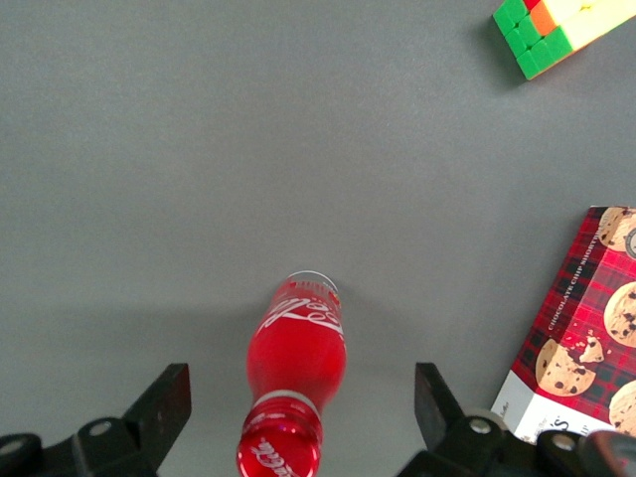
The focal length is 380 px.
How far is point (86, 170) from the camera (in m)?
0.30
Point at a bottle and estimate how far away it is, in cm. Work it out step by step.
Location: (293, 367)
Endpoints: (247, 370), (341, 380)
Apparent size = √((341 - 247)² + (380 - 370)²) = 95 px
Physical size ≈ 4.4 cm
Distance = focal length × physical size / apparent size = 380 × 4.4 / 95 = 17.6 cm
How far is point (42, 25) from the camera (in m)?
0.29
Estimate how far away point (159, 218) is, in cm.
30.1
